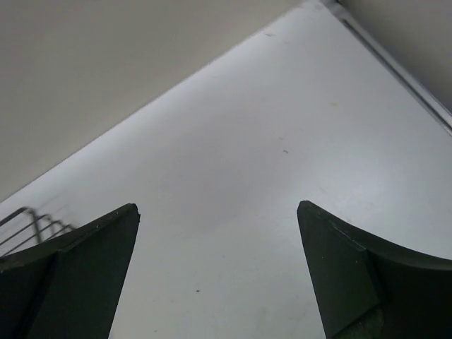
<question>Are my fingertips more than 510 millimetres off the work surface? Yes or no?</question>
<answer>no</answer>
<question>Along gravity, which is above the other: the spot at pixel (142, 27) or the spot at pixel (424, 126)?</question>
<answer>the spot at pixel (142, 27)</answer>
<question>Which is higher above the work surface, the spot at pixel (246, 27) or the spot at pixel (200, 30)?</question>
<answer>the spot at pixel (200, 30)</answer>
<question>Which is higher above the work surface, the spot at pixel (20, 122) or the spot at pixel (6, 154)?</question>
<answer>the spot at pixel (20, 122)</answer>
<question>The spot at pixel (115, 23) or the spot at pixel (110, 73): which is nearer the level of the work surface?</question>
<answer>the spot at pixel (110, 73)</answer>
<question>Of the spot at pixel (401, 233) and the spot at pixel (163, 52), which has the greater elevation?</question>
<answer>the spot at pixel (163, 52)</answer>
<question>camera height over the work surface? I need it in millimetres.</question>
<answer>421 millimetres</answer>
